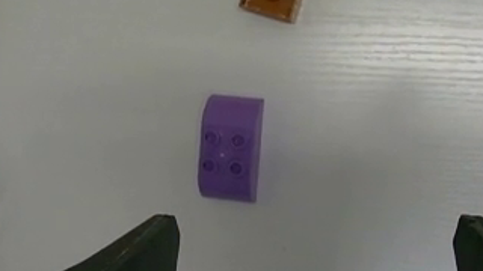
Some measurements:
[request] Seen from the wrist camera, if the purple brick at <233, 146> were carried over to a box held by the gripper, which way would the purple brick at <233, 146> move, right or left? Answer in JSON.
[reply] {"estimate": "right"}
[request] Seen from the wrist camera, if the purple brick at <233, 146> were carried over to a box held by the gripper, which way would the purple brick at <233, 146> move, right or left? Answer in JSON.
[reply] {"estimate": "right"}
